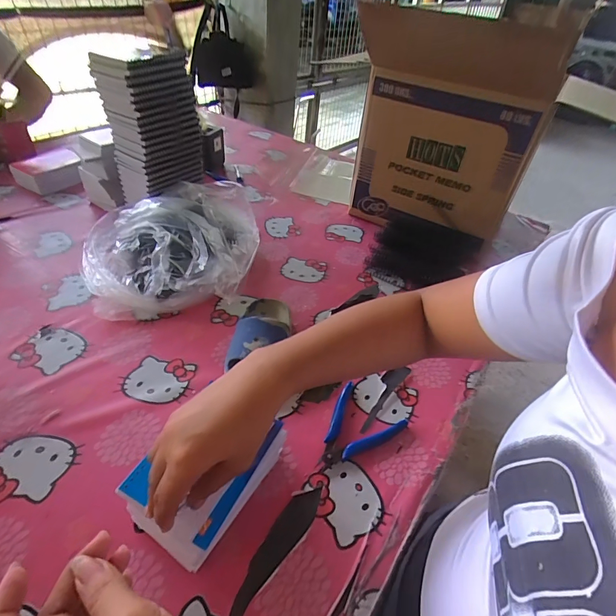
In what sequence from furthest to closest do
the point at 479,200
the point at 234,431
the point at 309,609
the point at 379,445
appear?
the point at 479,200 > the point at 379,445 > the point at 309,609 > the point at 234,431

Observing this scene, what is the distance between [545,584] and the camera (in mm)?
169

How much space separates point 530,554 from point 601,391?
8.5 centimetres

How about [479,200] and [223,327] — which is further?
[479,200]

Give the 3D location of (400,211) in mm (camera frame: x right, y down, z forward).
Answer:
(192, -199, 784)

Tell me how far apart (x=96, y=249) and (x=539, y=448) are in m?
0.629

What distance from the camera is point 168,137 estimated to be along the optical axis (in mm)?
665

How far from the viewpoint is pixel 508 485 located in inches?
8.30

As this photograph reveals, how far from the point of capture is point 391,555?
36.1cm

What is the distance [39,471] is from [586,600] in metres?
0.463

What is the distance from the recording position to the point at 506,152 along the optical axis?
622 mm

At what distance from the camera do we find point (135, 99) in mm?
589

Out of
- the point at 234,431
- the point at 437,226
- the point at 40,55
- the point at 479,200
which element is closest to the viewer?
the point at 234,431

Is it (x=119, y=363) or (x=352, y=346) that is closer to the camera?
(x=352, y=346)

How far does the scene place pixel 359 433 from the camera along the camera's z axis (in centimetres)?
45.6

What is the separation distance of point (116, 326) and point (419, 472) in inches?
17.78

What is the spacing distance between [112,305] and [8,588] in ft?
1.310

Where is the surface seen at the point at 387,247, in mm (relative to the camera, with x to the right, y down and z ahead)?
(154, -117, 737)

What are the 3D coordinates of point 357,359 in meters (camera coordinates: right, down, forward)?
(0.045, 0.046, 0.340)

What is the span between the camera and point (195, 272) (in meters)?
0.537

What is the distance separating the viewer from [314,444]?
17.51 inches

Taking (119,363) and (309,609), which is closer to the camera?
(309,609)

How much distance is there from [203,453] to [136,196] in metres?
0.612
